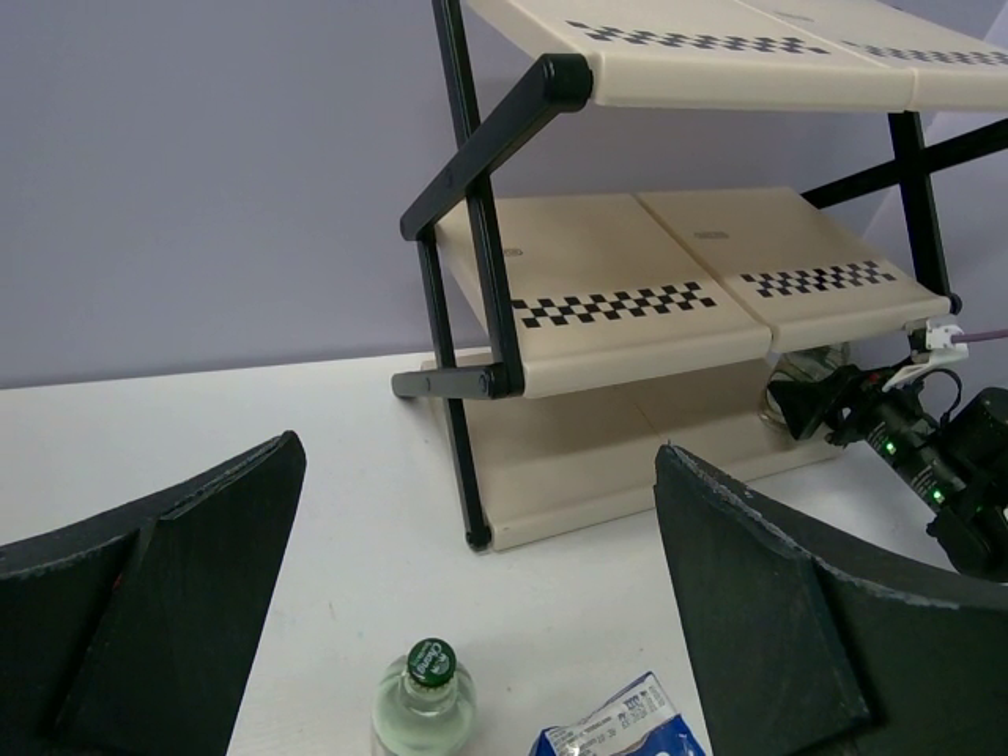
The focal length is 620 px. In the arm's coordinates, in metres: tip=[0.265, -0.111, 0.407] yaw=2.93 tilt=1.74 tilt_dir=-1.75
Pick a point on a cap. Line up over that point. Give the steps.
Cap: pixel (432, 662)
Where the gripper would land: below the picture
Error right in the picture ≈ 0.003 m
Error up in the picture ≈ 0.052 m
Picture right, in the arm's axes = (cos(yaw), sin(yaw)) = (cos(2.93), sin(2.93)) = (-0.978, 0.210)
Picture up, in the arm's axes = (-sin(yaw), cos(yaw)) = (-0.210, -0.978)
Move = error right · picture right + error up · picture up = 0.003 · (-0.978, 0.210) + 0.052 · (-0.210, -0.978) = (-0.014, -0.050) m
Goal = tip + move = (0.265, -0.111) + (-0.014, -0.050) = (0.251, -0.161) m
Distance to move = √((-0.014)² + (-0.050)²) = 0.052 m
Already lined up (within 0.02 m)? 0.052 ≥ 0.02, so no
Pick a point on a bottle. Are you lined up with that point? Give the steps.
Bottle: pixel (426, 701)
Where the gripper would land: below the picture
Error right in the picture ≈ 0.002 m
Error up in the picture ≈ 0.037 m
Picture right, in the arm's axes = (cos(yaw), sin(yaw)) = (cos(2.93), sin(2.93)) = (-0.978, 0.210)
Picture up, in the arm's axes = (-sin(yaw), cos(yaw)) = (-0.210, -0.978)
Move = error right · picture right + error up · picture up = 0.002 · (-0.978, 0.210) + 0.037 · (-0.210, -0.978) = (-0.010, -0.036) m
Goal = tip + move = (0.265, -0.111) + (-0.010, -0.036) = (0.255, -0.147) m
Distance to move = √((-0.010)² + (-0.036)²) = 0.037 m
Lined up (within 0.02 m)? 0.037 ≥ 0.02, so no
